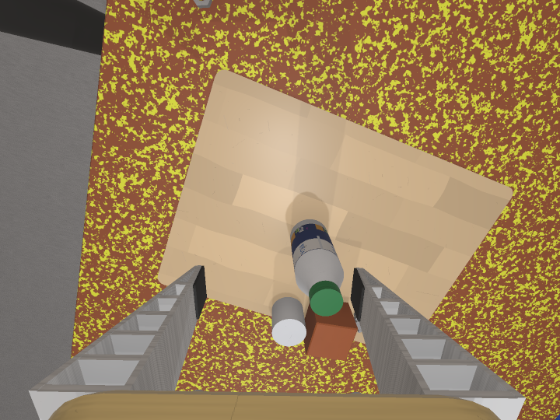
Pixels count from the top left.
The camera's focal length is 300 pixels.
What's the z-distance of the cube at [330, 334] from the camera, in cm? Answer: 39.3 cm.
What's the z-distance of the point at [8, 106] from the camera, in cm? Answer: 91.8 cm.
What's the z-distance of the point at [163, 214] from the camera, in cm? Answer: 38.9 cm.
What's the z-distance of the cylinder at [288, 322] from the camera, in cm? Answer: 39.6 cm.
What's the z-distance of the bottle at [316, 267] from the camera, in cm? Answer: 29.7 cm.
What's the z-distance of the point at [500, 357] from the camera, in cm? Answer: 49.2 cm.
